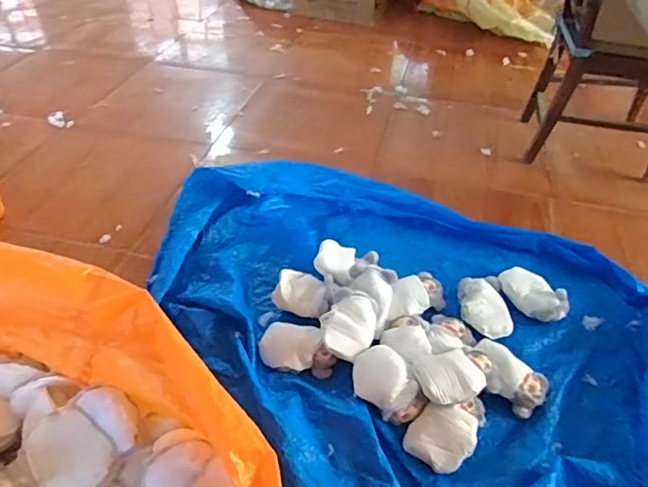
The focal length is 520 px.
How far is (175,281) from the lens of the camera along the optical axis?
133.7 cm

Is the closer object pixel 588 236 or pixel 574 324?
pixel 574 324

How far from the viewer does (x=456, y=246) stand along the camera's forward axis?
1481 millimetres

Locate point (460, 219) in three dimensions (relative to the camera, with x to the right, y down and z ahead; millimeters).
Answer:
(403, -71, 1519)

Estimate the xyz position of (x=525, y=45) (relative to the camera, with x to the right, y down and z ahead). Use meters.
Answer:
(0.925, -0.910, 2.369)

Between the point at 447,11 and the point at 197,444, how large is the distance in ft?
7.782

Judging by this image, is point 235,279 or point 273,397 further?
point 235,279

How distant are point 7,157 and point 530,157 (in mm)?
1831

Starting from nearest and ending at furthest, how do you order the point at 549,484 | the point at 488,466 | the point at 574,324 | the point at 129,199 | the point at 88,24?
the point at 549,484 → the point at 488,466 → the point at 574,324 → the point at 129,199 → the point at 88,24

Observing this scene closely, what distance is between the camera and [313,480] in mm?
971

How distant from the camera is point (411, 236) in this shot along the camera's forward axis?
4.922 ft

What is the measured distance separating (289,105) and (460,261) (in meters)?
0.924

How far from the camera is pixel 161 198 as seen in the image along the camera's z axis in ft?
5.463

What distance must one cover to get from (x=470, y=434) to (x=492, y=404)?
4.02 inches

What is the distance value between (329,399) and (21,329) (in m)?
0.604

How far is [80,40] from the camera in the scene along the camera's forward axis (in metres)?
2.421

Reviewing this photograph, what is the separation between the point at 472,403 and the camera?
1.082 m

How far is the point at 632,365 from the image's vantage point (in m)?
1.235

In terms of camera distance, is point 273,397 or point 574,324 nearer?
point 273,397

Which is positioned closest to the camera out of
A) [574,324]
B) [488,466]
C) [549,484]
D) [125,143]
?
[549,484]

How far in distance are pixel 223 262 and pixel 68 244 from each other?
47.4 cm

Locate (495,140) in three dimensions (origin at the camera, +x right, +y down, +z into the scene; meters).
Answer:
(0.652, -0.392, 1.954)

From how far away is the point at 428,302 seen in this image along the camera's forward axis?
4.213 ft
